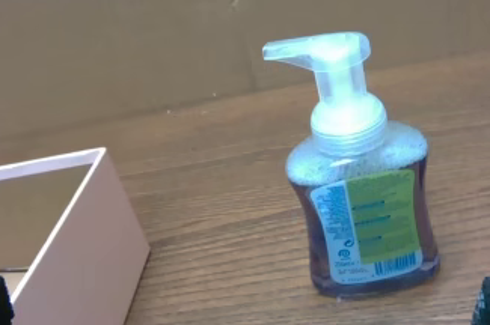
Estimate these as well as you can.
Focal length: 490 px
What is the separation between the fingertips and the bottle? Use centimeters.
18.7 centimeters.

